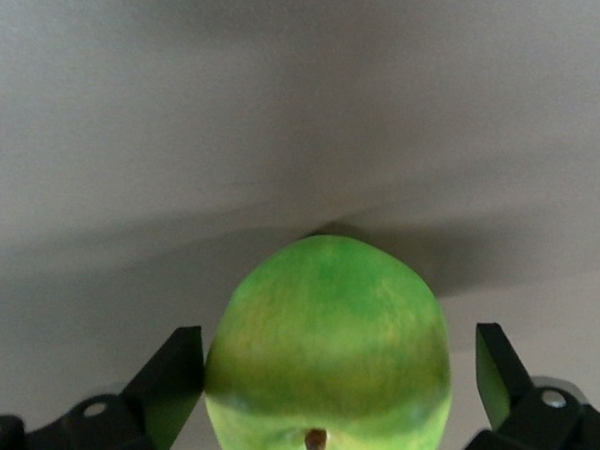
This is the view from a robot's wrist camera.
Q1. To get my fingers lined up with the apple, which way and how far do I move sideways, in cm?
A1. 0.1 centimetres to the left

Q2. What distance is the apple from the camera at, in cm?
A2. 12.8 centimetres

